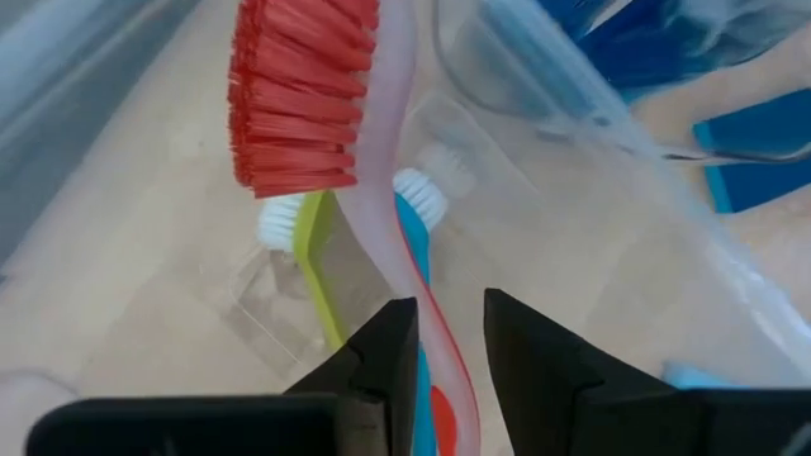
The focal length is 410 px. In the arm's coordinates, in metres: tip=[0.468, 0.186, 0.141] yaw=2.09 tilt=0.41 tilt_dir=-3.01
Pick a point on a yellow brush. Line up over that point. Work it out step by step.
Yellow brush: at (314, 259)
Where the gripper would land: (390, 271)
Error right in the picture ~ -0.043 m
Error up in the picture ~ 0.009 m
Picture right, in the arm's axes = (cos(yaw), sin(yaw)) = (cos(2.09), sin(2.09)) = (-0.496, 0.868)
Picture up, in the arm's axes = (-sin(yaw), cos(yaw)) = (-0.868, -0.496)
Move = error right * picture right + error up * picture up = -0.043 * (-0.496, 0.868) + 0.009 * (-0.868, -0.496) = (0.014, -0.042) m
Goal = tip + move = (0.468, 0.186) + (0.014, -0.042) = (0.482, 0.144) m
Distance to move = sqrt(0.014**2 + (-0.042)**2) = 0.044 m
Lined up to begin with (within 0.02 m)? 0.044 >= 0.02, so no
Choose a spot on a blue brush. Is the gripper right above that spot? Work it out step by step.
Blue brush: at (418, 221)
Where the gripper would land: (390, 271)
Error right in the picture ~ 0.010 m
Error up in the picture ~ 0.028 m
Picture right, in the arm's axes = (cos(yaw), sin(yaw)) = (cos(2.09), sin(2.09)) = (-0.496, 0.868)
Picture up, in the arm's axes = (-sin(yaw), cos(yaw)) = (-0.868, -0.496)
Move = error right * picture right + error up * picture up = 0.010 * (-0.496, 0.868) + 0.028 * (-0.868, -0.496) = (-0.029, -0.005) m
Goal = tip + move = (0.468, 0.186) + (-0.029, -0.005) = (0.439, 0.181) m
Distance to move = sqrt((-0.029)**2 + (-0.005)**2) = 0.029 m
Lined up (within 0.02 m)? 0.029 >= 0.02, so no
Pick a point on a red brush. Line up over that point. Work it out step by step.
Red brush: at (306, 101)
Where the gripper would land: (390, 271)
Error right in the picture ~ -0.037 m
Error up in the picture ~ 0.051 m
Picture right, in the arm's axes = (cos(yaw), sin(yaw)) = (cos(2.09), sin(2.09)) = (-0.496, 0.868)
Picture up, in the arm's axes = (-sin(yaw), cos(yaw)) = (-0.868, -0.496)
Move = error right * picture right + error up * picture up = -0.037 * (-0.496, 0.868) + 0.051 * (-0.868, -0.496) = (-0.026, -0.057) m
Goal = tip + move = (0.468, 0.186) + (-0.026, -0.057) = (0.442, 0.129) m
Distance to move = sqrt((-0.026)**2 + (-0.057)**2) = 0.063 m
Lined up to begin with (within 0.02 m)? 0.063 >= 0.02, so no
